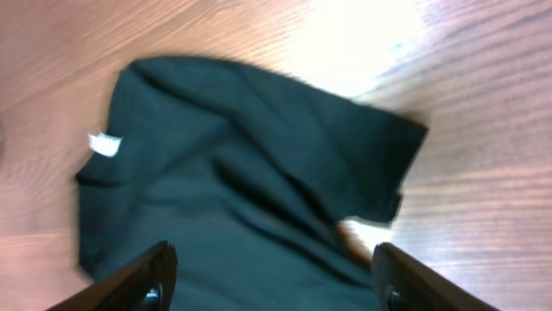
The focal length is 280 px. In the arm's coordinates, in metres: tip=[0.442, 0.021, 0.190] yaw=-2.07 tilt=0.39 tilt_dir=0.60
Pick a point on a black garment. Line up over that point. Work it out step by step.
Black garment: pixel (254, 159)
Where the gripper would land: (341, 145)
Error right in the image ~ -0.091 m
Error up in the image ~ -0.023 m
Image right, in the arm's axes = (cos(yaw), sin(yaw)) = (cos(-2.07), sin(-2.07)) = (-0.479, -0.878)
Image up, in the arm's axes = (-sin(yaw), cos(yaw)) = (0.878, -0.479)
Move = error right * image right + error up * image up = -0.091 * (-0.479, -0.878) + (-0.023) * (0.878, -0.479) = (0.023, 0.091) m
New position = tip + move = (0.442, 0.021) + (0.023, 0.091) = (0.465, 0.112) m
Length of the move = sqrt(0.023**2 + 0.091**2) = 0.094 m
Lined up before the move (within 0.02 m)? 0.094 >= 0.02, so no
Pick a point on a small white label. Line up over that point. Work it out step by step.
Small white label: pixel (104, 142)
Where the gripper would land: (341, 145)
Error right in the image ~ -0.309 m
Error up in the image ~ -0.023 m
Image right, in the arm's axes = (cos(yaw), sin(yaw)) = (cos(-2.07), sin(-2.07)) = (-0.479, -0.878)
Image up, in the arm's axes = (-sin(yaw), cos(yaw)) = (0.878, -0.479)
Move = error right * image right + error up * image up = -0.309 * (-0.479, -0.878) + (-0.023) * (0.878, -0.479) = (0.128, 0.282) m
New position = tip + move = (0.442, 0.021) + (0.128, 0.282) = (0.570, 0.303) m
Length of the move = sqrt(0.128**2 + 0.282**2) = 0.310 m
Lined up before the move (within 0.02 m)? 0.310 >= 0.02, so no
